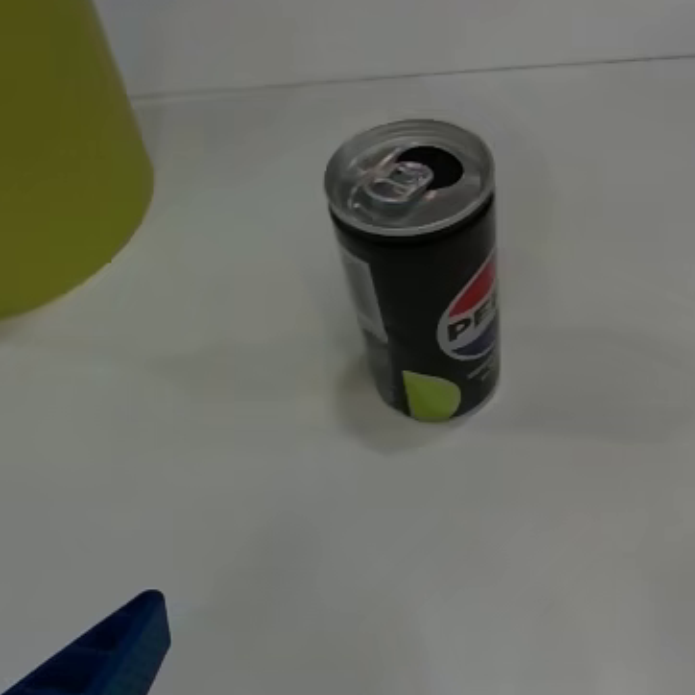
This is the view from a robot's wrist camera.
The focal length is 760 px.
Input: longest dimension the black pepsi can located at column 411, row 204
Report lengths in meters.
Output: Around 0.109 meters
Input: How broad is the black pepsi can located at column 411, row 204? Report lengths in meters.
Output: Around 0.048 meters
